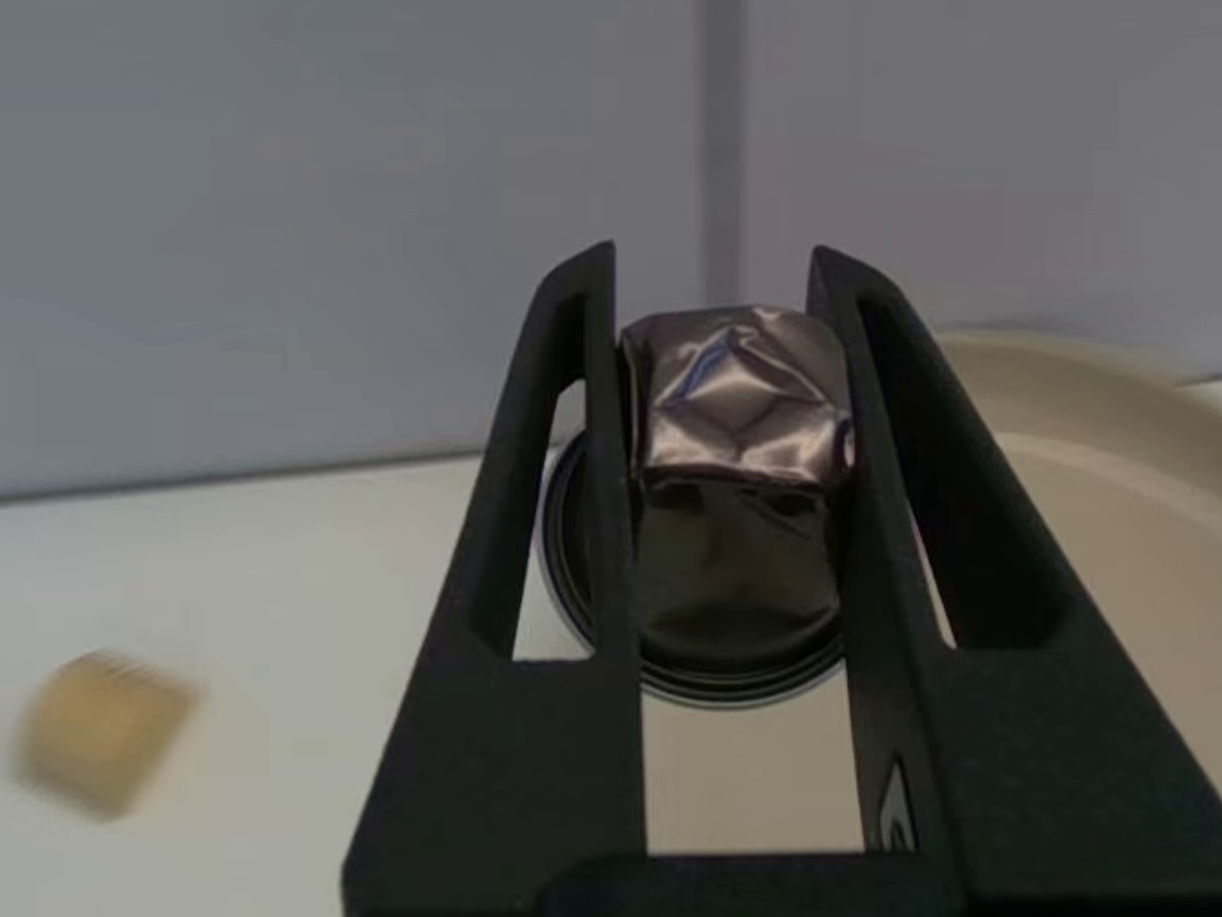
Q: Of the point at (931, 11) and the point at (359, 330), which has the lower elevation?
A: the point at (359, 330)
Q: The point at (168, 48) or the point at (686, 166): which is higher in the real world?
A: the point at (168, 48)
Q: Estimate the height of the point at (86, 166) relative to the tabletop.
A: 4.9 inches
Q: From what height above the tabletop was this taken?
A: 11.7 inches
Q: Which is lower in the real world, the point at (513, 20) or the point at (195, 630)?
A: the point at (195, 630)
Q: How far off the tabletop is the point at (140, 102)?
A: 5.6 inches
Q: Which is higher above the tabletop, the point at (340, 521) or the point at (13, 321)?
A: the point at (13, 321)
